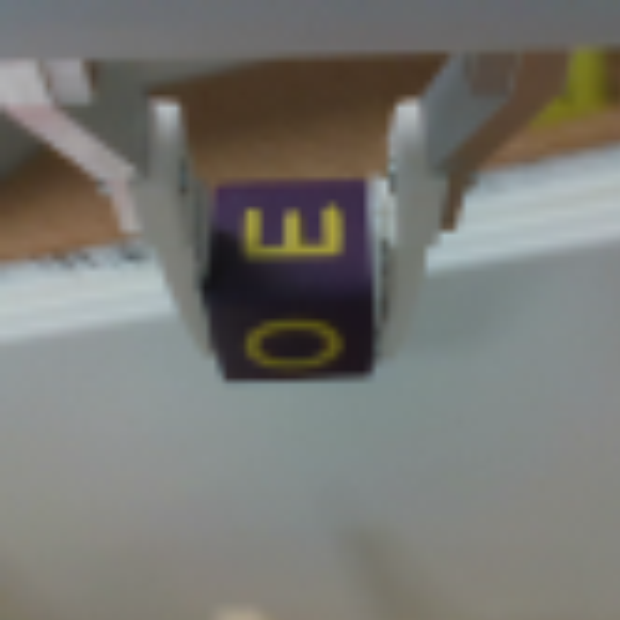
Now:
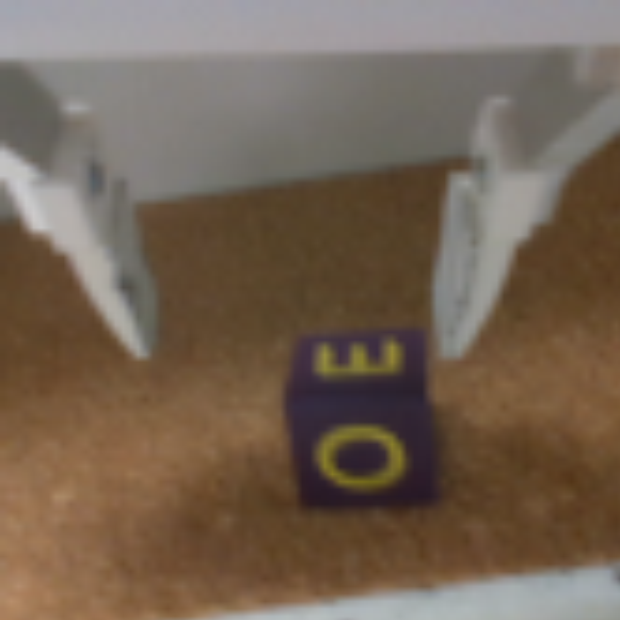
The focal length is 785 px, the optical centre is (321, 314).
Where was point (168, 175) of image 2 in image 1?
[201, 45]
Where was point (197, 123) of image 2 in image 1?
[216, 1]
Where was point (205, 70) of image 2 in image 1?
out of view
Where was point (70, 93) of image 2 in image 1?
out of view
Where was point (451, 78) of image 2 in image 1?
out of view
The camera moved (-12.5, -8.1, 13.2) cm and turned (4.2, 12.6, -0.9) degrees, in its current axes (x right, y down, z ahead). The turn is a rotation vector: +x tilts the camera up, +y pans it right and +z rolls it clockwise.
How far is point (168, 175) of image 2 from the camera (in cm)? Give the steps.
Match in image 1: (201, 45)
Lens distortion: small
Without the rotation = (201, 45) rotated by (-4.2, -12.6, 0.9) degrees = (24, 91)
Disparity in x = 24 - 168 = -144 px
Pixels from centre = 24 - 321 = -297 px
Depth = (focal length * move right - pixels from centre * move ahead) / disparity = (785 * (-12.5) - (-297) * 13.2) / (-144) = (-9812.5 - (-3920.4)) / (-144) = -5892.1 / (-144) = 40.9 cm
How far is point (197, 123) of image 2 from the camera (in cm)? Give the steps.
Match in image 1: (216, 1)
Lens distortion: small
Without the rotation = (216, 1) rotated by (-4.2, -12.6, 0.9) degrees = (42, 48)
Disparity in x = 42 - 197 = -155 px
Pixels from centre = 42 - 321 = -279 px
Depth = (focal length * move right - pixels from centre * move ahead) / disparity = (785 * (-12.5) - (-279) * 13.2) / (-155) = (-9812.5 - (-3682.8)) / (-155) = -6129.7 / (-155) = 39.5 cm
